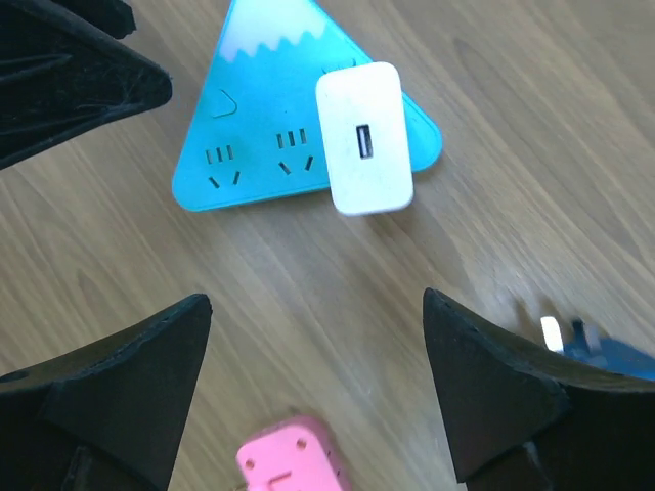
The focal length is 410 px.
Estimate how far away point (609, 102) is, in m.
0.21
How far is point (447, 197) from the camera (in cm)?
22.7
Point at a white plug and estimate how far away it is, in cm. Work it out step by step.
Position in the image: (360, 97)
Edges: (355, 66), (376, 212)
Size in the image = sqrt((376 - 355)^2 + (212 - 66)^2) = 148 px
Physical size ≈ 5.3 cm
Distance from the camera = focal length * physical size / size in the image = 410 * 5.3 / 148 = 14.7 cm
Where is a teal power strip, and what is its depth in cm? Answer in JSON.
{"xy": [253, 145], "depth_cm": 21.4}
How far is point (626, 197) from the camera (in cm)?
20.8
